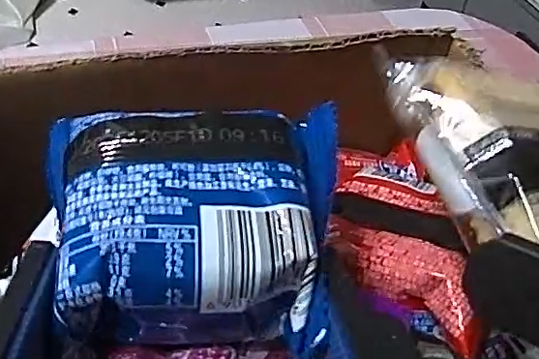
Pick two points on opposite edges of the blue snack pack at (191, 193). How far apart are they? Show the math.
Physical span: about 4.7 cm
Endpoints: (191, 112), (191, 344)
Span in the image = 344 - 112 = 232 px
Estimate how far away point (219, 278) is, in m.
0.100
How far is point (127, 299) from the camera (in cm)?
10.0
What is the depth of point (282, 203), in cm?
10.9
